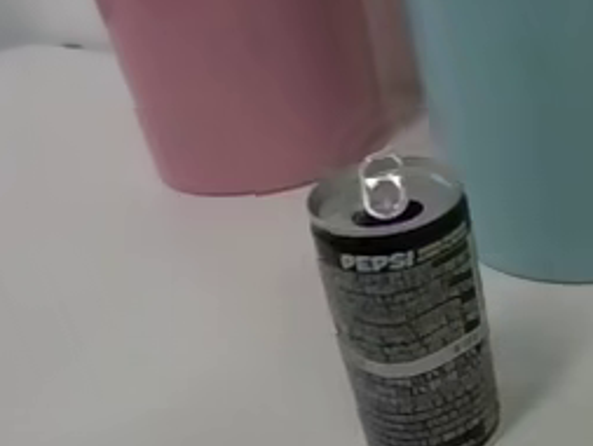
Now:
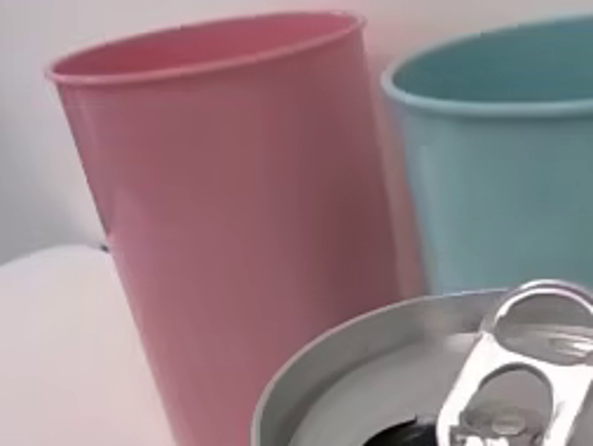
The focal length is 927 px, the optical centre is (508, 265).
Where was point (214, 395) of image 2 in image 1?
[198, 123]
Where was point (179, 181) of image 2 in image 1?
out of view
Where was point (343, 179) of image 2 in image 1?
out of view
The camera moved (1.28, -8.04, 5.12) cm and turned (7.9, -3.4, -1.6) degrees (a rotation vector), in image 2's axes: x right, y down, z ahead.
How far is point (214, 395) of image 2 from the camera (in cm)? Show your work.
In image 1: (198, 123)
Lens distortion: small
Corrected for the turn = (198, 123) rotated by (-7.9, 3.4, 1.6) degrees = (264, 246)
Shift in y = 246 - 395 = -149 px
Pixels from centre = 246 - 265 = -19 px
Depth = (focal length × move down - pixels from centre × move ahead) / shift = (927 × (-8.04) - (-19) × 5.12) / (-149) = (-7453.08 - (-97.28)) / (-149) = -7355.8 / (-149) = 49.4 cm
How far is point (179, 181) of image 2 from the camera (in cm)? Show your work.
In image 1: out of view, so can't triangulate
Depth by eye ≈ 43.4 cm
